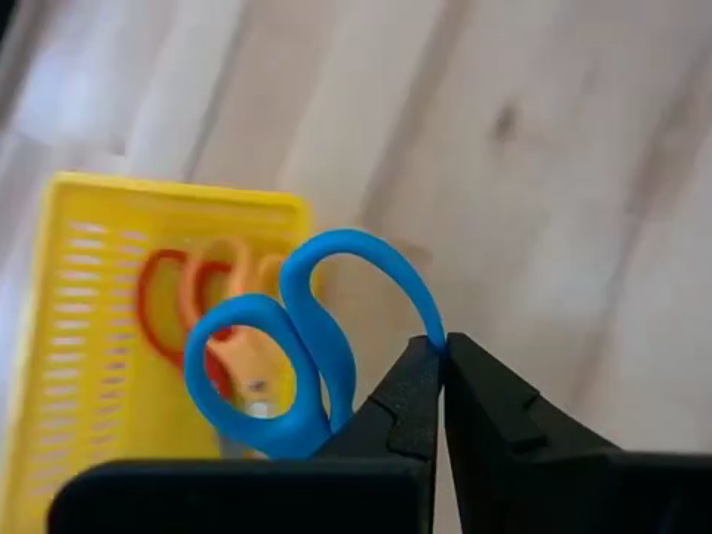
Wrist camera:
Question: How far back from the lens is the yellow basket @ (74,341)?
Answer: 221 millimeters.

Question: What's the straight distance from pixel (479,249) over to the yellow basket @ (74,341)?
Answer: 186 millimeters.

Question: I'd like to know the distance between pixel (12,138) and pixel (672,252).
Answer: 344 millimeters.

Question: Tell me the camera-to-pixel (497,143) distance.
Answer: 218 millimeters.

